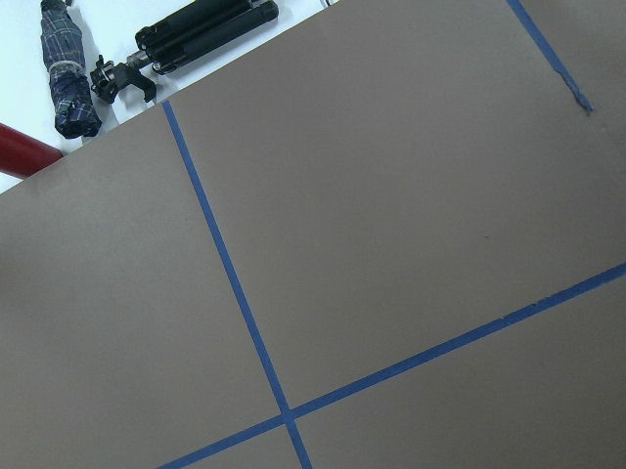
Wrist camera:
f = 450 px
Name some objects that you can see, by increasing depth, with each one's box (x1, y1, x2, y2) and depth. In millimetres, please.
1. red cylinder: [0, 123, 63, 179], 595 mm
2. black folded tripod: [90, 0, 279, 104], 625 mm
3. black plaid umbrella: [41, 0, 102, 139], 664 mm

